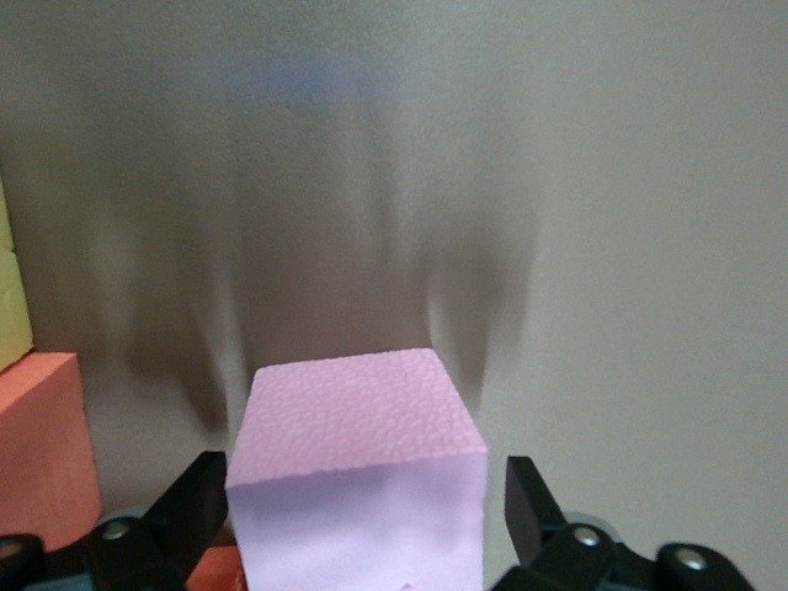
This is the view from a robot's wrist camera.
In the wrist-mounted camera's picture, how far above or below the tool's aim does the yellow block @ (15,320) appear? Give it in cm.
Estimate: 5.9 centimeters up.

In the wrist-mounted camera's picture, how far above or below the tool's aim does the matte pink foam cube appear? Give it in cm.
Estimate: 2.8 centimeters up.

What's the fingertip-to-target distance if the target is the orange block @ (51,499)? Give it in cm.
I estimate 9.4 centimeters.

